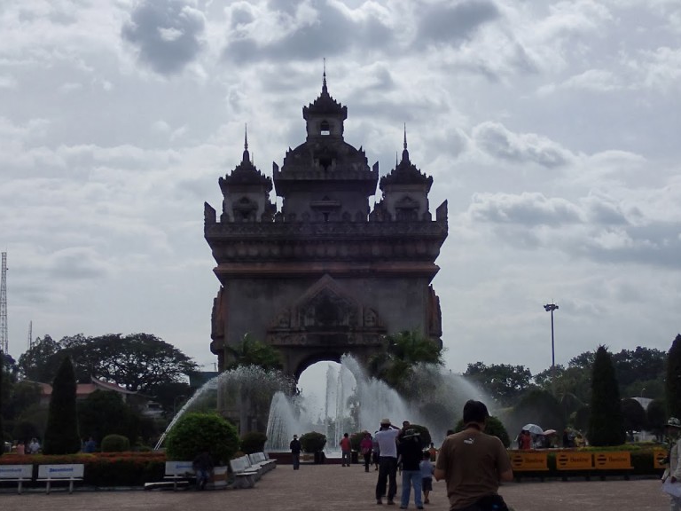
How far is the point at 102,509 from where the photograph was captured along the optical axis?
72.6ft

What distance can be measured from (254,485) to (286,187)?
40.8m

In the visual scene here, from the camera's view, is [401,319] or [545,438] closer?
[545,438]

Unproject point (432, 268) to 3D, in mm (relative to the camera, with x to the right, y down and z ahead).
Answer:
(5097, 714, 63770)

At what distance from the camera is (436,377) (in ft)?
181

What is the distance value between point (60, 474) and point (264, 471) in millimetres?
9224

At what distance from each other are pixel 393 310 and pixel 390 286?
1.36 meters

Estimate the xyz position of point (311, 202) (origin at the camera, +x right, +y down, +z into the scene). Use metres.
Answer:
(-1.72, -3.15, 68.56)

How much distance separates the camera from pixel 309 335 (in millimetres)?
62463

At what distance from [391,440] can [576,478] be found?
10046 millimetres

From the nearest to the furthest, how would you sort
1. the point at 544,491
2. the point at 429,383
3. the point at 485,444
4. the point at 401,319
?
1. the point at 485,444
2. the point at 544,491
3. the point at 429,383
4. the point at 401,319

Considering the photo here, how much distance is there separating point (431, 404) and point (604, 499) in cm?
3112

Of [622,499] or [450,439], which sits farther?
[622,499]

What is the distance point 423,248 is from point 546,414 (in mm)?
11827

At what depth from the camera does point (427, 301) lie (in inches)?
2545

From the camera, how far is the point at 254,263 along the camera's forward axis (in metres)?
64.5

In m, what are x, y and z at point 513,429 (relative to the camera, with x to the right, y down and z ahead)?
(10.13, 10.18, 67.10)

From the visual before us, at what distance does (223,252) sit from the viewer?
6448cm

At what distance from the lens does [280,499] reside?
24261mm

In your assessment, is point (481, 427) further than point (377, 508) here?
No

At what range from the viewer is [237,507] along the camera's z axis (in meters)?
21.8

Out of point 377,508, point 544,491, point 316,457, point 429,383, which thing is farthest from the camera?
point 429,383

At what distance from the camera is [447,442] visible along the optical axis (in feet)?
33.4
